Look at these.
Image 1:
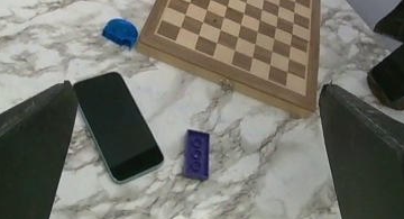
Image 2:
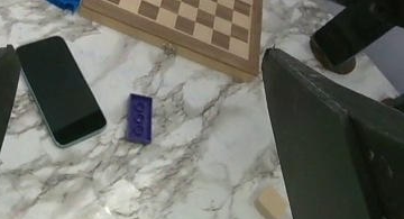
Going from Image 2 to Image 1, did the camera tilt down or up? up
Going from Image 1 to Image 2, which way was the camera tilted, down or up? down
